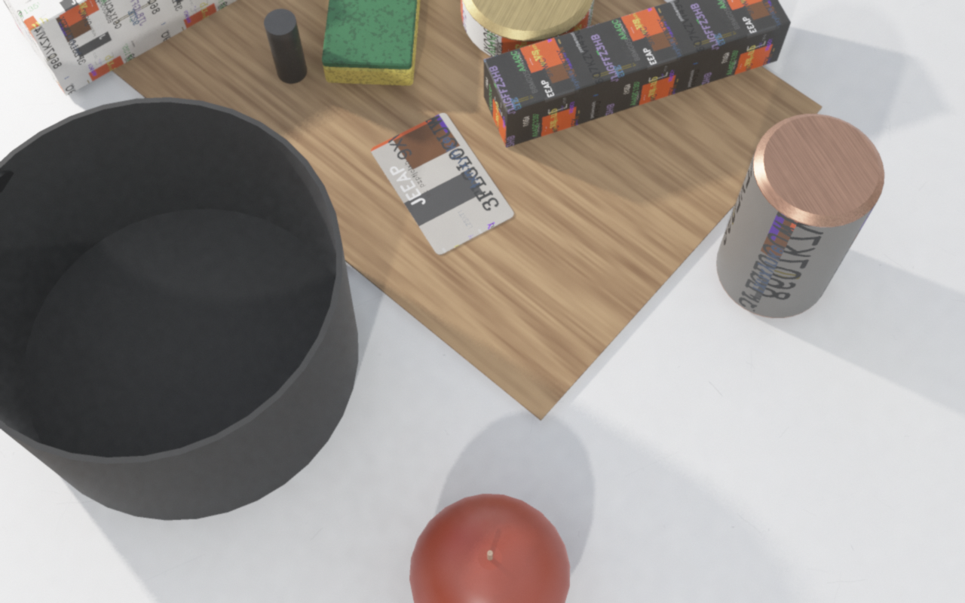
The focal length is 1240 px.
object width the card at [442, 183]	2 inches
3D distance between the can at [798, 213] and the cylinder at [286, 45]	13 inches
the cylinder at [286, 45] z distance from camera	30 inches
